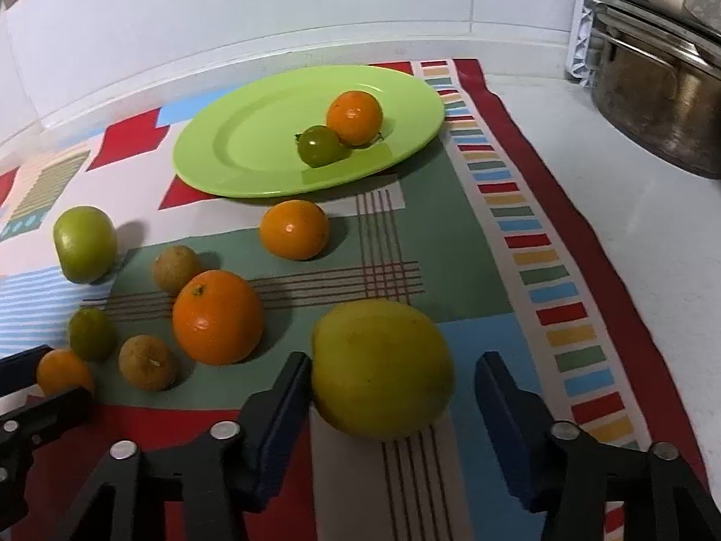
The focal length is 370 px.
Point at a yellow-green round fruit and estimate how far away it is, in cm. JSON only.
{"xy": [383, 370], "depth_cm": 10.1}
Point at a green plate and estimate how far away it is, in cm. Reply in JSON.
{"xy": [238, 145], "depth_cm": 26.6}
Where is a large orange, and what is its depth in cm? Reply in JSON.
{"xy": [218, 312], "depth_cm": 13.1}
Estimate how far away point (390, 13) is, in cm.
32.6
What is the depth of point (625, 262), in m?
0.18
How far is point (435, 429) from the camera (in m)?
0.13
